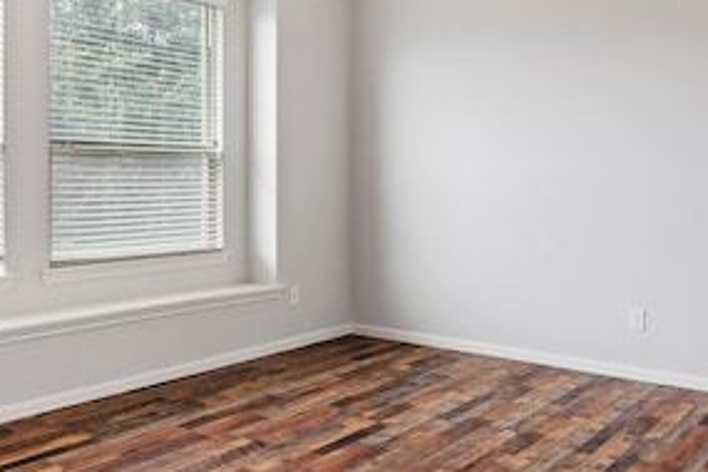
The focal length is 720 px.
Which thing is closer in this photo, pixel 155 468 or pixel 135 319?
pixel 155 468

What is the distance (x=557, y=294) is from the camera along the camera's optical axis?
4.44 m

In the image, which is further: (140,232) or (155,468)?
(140,232)

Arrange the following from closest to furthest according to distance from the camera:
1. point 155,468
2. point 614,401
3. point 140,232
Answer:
point 155,468, point 614,401, point 140,232

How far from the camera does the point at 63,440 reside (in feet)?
11.6

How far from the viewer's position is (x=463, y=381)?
167 inches

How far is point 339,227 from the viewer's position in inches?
217

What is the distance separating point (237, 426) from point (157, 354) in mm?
1003

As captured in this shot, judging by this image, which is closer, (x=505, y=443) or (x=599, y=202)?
(x=505, y=443)

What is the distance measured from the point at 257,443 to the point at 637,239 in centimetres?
237

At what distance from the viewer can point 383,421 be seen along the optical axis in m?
3.62

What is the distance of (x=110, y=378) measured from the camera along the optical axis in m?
4.22

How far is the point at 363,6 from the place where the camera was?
5358mm

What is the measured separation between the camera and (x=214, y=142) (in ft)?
16.5

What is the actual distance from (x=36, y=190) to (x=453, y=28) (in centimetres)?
277

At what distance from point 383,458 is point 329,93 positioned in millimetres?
3007

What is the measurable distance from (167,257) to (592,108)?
9.36 feet

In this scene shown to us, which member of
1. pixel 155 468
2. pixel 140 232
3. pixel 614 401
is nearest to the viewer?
pixel 155 468

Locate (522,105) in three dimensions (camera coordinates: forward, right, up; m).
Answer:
(4.52, 1.11, 0.86)

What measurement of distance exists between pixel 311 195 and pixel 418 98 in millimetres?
1051

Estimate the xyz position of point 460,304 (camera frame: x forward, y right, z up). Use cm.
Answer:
(496, 76, -46)

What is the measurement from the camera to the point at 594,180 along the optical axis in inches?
165

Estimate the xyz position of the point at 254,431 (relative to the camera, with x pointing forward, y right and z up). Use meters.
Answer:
(3.56, -0.44, -0.91)
